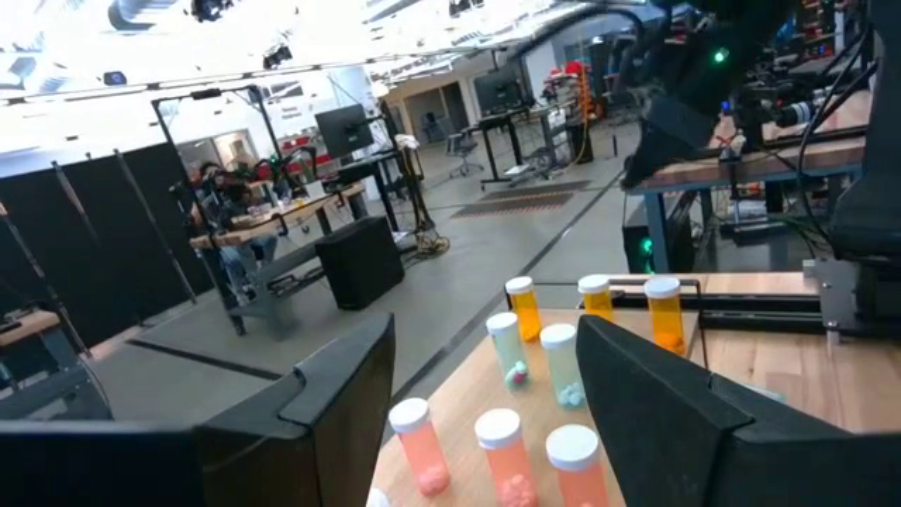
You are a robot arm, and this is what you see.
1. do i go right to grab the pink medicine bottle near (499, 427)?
Yes
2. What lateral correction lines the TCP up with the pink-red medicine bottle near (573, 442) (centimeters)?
Right by 5.2 centimeters
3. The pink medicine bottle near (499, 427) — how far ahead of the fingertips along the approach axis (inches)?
4.4 inches
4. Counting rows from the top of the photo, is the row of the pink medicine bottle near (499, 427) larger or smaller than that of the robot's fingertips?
Larger
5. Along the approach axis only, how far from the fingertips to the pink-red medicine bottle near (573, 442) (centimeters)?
9.2 centimeters
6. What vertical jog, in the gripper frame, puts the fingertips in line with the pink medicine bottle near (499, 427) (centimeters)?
Down by 12.2 centimeters
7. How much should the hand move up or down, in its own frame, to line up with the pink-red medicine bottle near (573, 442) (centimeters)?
Down by 11.5 centimeters
